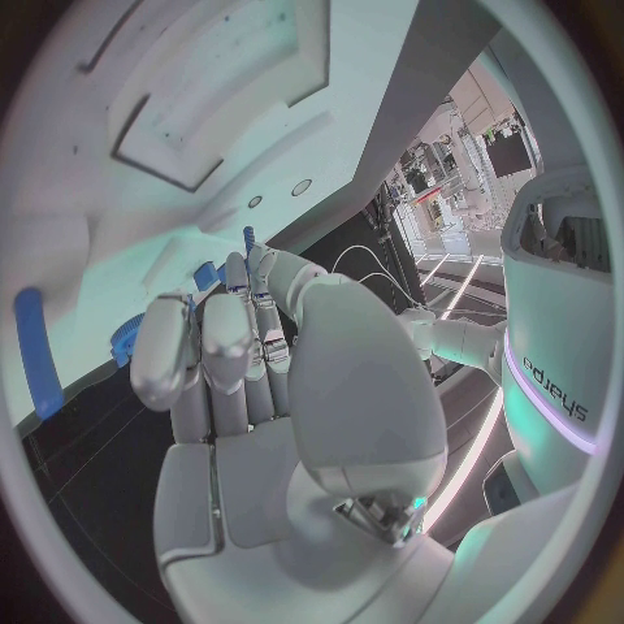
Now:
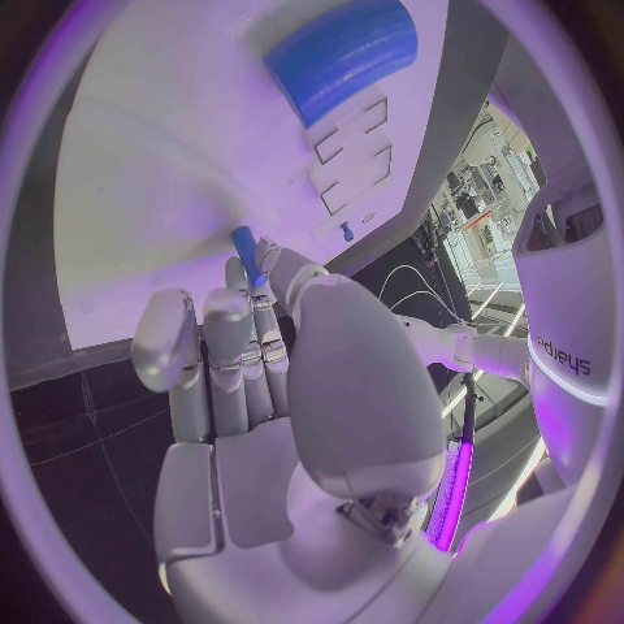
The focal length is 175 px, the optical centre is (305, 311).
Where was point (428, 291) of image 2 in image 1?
[383, 273]
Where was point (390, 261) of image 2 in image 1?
[340, 237]
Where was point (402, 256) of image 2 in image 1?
[352, 231]
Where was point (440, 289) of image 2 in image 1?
[392, 266]
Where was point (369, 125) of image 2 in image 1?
moved
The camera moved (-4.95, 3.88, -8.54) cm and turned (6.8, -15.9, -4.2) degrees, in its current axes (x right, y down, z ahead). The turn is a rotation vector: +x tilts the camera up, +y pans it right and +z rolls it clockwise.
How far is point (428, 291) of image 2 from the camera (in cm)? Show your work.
Match in image 1: (383, 273)
Lens distortion: too large to triangulate
Depth by eye ≈ 67.2 cm
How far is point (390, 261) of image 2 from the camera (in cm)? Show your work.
Match in image 1: (340, 237)
Lens distortion: too large to triangulate
Depth by eye ≈ 72.1 cm
